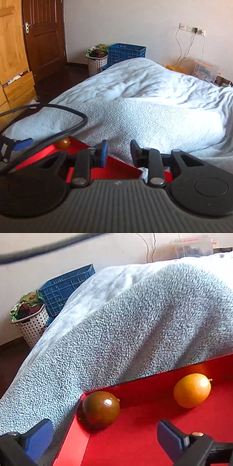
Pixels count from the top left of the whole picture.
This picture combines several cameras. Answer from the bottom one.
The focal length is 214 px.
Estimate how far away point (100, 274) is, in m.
0.85
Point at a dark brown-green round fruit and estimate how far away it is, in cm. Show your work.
Position in the image: (101, 408)
Edge pixels: (81, 410), (120, 410)
Size in pixels = 120 − 81 = 39 px
Physical size ≈ 4.2 cm
Depth = focal length × physical size ÷ size in pixels = 214 × 4.2 ÷ 39 = 23.0 cm
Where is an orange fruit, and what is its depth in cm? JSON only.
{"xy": [191, 390], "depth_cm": 19.2}
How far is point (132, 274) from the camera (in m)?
0.69
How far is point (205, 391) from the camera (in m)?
0.19
